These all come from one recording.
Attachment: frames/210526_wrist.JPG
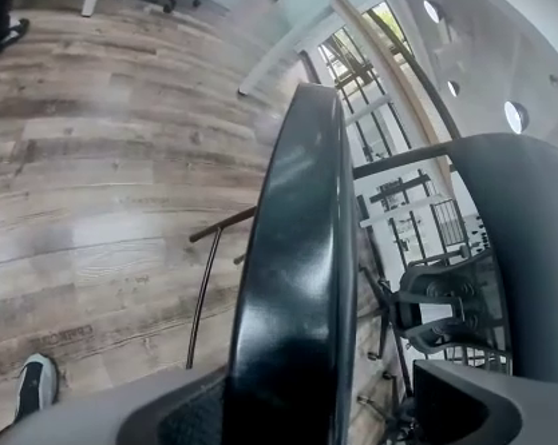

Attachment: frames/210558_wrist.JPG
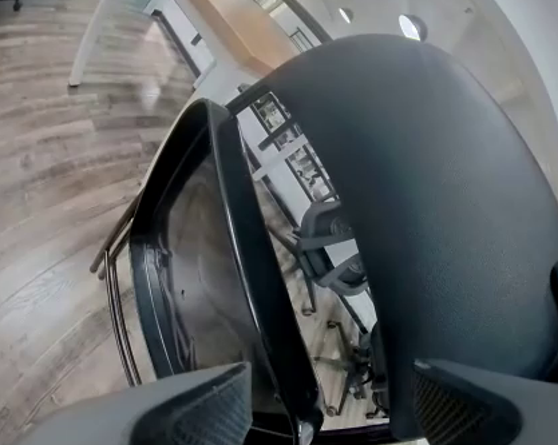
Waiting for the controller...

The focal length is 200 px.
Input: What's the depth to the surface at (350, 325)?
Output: 152.5 cm
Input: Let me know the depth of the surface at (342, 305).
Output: 159.4 cm
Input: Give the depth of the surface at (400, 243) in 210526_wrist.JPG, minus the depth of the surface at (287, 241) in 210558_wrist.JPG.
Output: 21.6 cm
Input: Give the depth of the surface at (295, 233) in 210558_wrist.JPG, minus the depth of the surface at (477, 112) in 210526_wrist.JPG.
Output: -233.2 cm
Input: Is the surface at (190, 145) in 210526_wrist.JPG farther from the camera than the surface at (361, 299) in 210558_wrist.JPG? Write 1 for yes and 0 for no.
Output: 0
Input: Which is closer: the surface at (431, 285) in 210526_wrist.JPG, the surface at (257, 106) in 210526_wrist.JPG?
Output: The surface at (431, 285) in 210526_wrist.JPG
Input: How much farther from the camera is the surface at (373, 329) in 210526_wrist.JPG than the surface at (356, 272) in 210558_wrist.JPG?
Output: 31.8 cm
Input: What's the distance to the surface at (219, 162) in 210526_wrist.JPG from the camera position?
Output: 93.8 cm
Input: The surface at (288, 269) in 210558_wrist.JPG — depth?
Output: 135.1 cm
